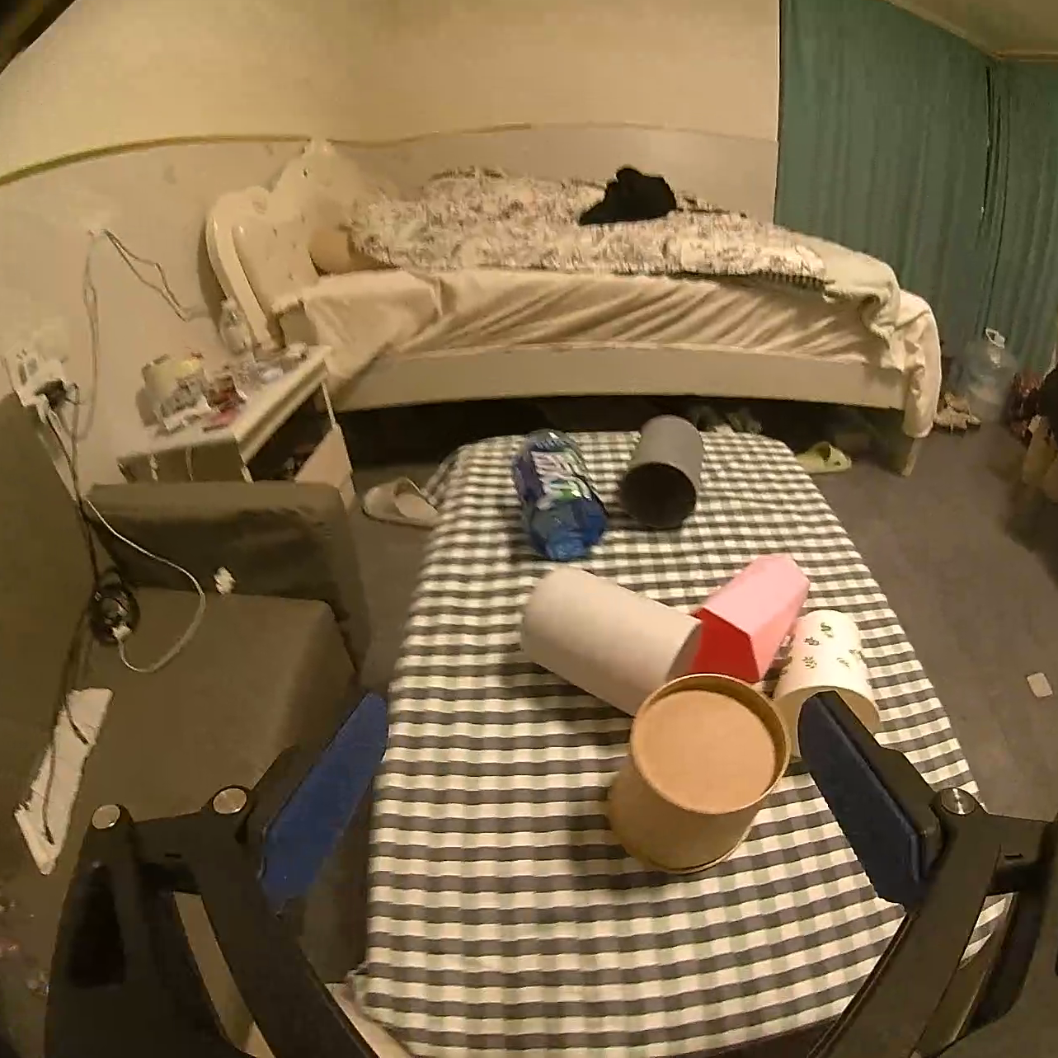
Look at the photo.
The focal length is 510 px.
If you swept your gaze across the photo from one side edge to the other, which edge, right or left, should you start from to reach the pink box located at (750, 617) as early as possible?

right

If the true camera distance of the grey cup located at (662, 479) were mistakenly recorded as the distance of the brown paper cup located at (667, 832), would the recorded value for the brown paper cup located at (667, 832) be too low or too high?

too high

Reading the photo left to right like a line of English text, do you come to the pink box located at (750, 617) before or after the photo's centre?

after

